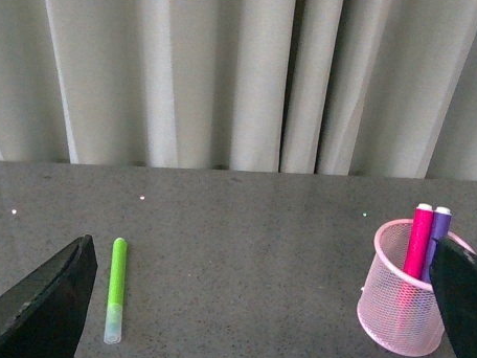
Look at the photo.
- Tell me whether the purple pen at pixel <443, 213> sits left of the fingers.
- No.
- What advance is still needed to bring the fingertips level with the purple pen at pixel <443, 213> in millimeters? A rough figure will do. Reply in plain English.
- I'd say 210 millimeters.
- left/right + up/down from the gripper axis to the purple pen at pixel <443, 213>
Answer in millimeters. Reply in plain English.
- You'd move 182 millimeters to the right and 143 millimeters down.
